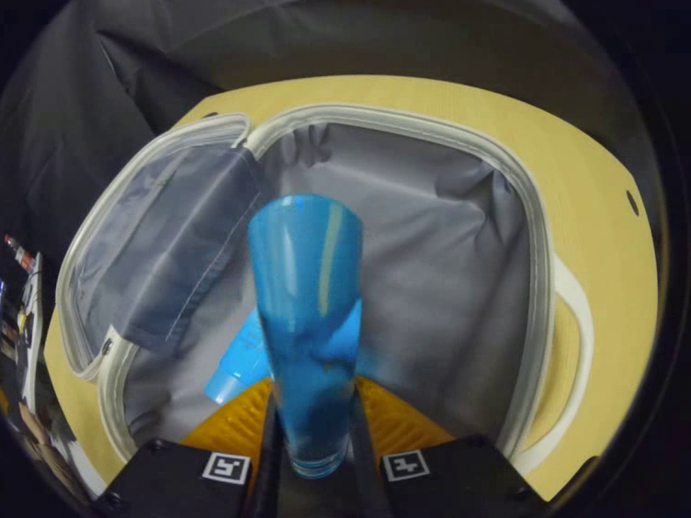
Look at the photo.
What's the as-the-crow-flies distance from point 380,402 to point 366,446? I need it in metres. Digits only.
0.029
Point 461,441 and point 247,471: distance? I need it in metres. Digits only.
0.065
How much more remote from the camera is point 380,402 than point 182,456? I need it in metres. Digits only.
0.047
